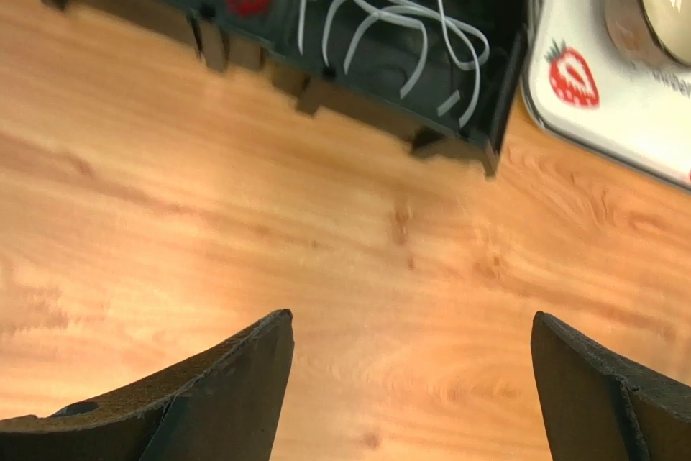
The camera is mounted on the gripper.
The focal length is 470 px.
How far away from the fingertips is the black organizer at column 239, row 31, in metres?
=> 0.182
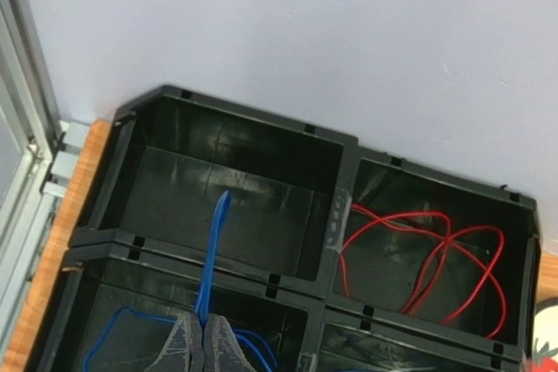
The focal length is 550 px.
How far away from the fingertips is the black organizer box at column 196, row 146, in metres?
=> 0.307
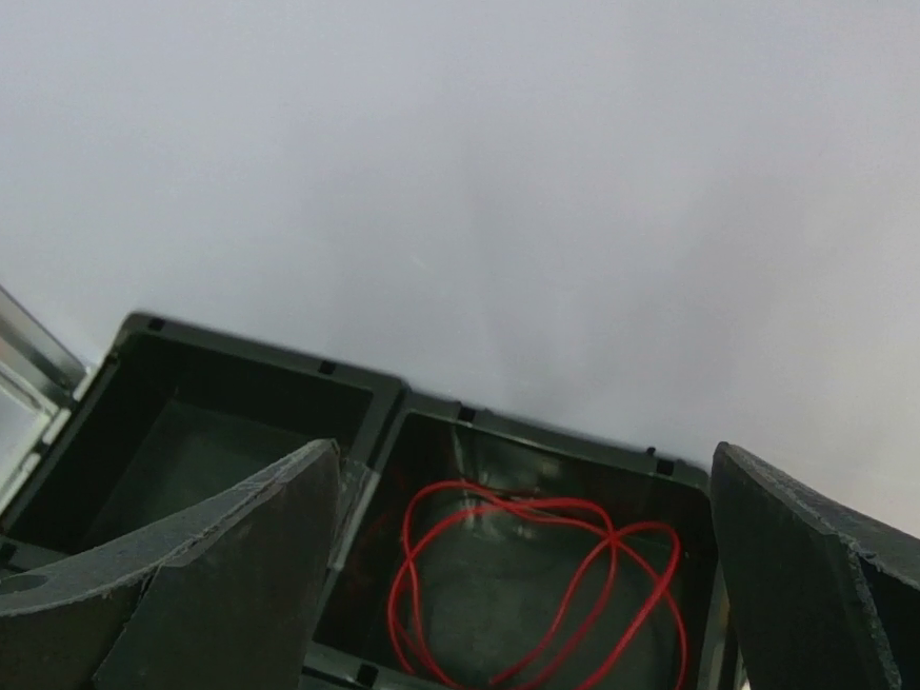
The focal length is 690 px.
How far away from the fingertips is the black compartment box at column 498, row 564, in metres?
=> 0.211
